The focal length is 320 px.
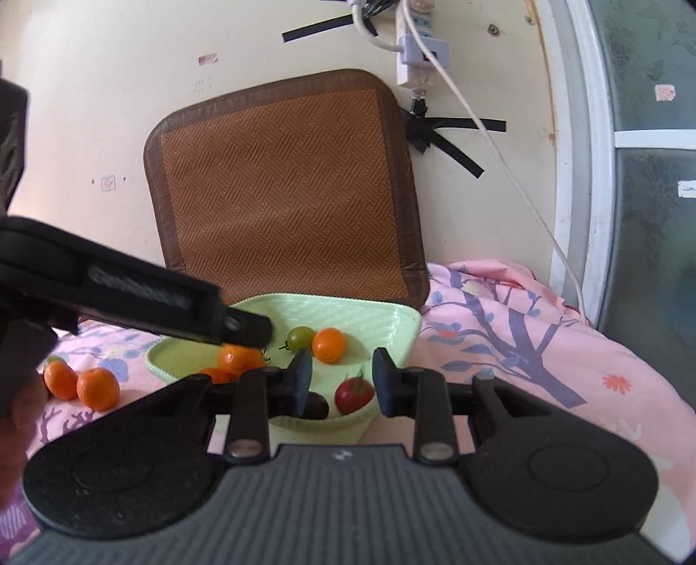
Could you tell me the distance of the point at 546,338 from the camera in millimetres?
285

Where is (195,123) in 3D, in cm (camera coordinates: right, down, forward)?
(-20.5, -22.2, 39.5)

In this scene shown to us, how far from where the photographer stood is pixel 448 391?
0.08 meters

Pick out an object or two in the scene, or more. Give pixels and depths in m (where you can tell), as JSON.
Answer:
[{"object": "green tomato", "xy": [301, 337], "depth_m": 0.290}, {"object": "red tomato", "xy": [353, 394]}, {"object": "pink-cloth bench", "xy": [544, 348], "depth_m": 0.275}, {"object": "brown mat", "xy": [283, 196], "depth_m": 0.423}]

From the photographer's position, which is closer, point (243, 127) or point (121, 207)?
point (243, 127)

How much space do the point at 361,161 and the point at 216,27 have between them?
32.2 centimetres

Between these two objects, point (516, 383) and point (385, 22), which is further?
point (385, 22)

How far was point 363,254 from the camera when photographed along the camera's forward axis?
44.2 cm

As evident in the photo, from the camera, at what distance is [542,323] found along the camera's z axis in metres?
0.30

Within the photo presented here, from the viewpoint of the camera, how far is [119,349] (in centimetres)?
31.1

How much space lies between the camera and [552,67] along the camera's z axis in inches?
14.36

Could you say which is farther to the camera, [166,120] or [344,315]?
[166,120]

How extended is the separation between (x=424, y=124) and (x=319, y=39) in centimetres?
20.0

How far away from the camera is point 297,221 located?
427mm

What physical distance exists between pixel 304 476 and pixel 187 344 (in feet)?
0.72

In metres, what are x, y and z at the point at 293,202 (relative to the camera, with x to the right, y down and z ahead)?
(-0.062, -0.102, 0.424)

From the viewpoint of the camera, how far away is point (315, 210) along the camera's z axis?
0.42 m

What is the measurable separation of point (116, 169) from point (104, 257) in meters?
0.47
